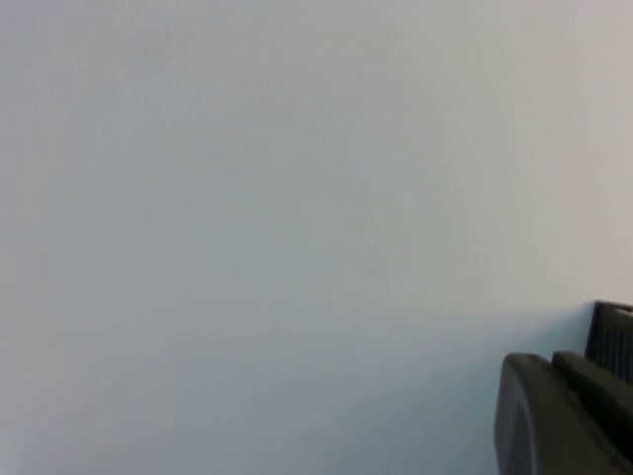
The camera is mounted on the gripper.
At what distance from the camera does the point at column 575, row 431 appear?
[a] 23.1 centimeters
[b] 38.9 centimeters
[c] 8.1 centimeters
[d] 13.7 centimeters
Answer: c
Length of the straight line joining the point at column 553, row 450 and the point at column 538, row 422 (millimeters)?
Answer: 8 millimeters
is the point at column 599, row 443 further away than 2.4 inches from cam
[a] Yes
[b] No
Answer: a
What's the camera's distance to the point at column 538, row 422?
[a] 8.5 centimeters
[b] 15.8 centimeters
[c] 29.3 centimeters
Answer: a
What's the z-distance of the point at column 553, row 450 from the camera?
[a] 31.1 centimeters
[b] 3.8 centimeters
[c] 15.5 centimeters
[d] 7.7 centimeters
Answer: d
